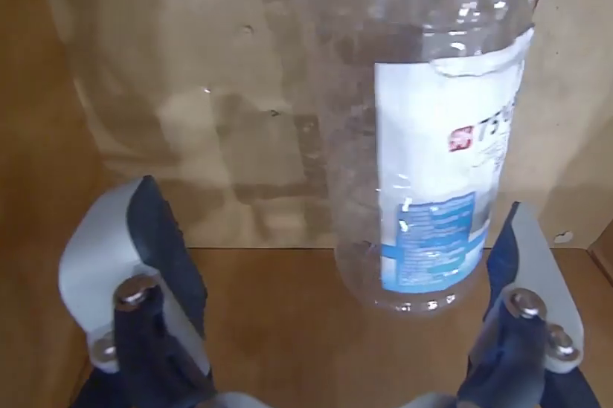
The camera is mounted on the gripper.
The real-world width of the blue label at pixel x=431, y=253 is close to 3.9 cm.
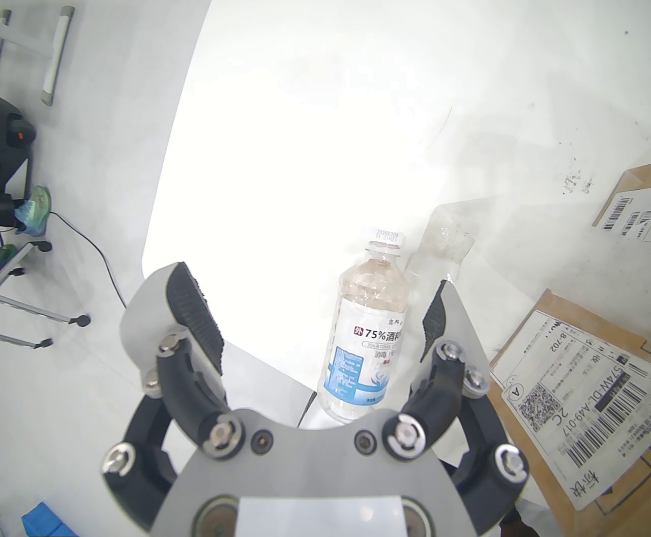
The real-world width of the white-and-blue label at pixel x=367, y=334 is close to 5.1 cm.
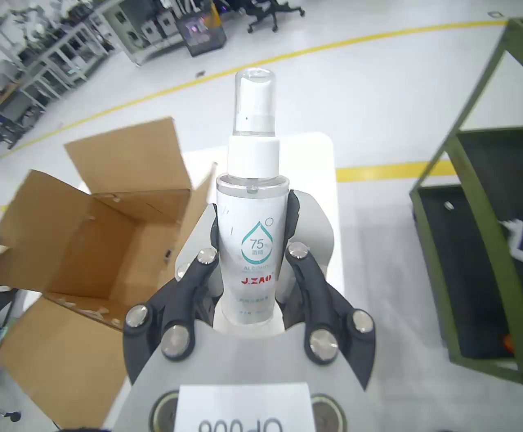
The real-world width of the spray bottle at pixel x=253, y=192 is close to 3.7 cm.
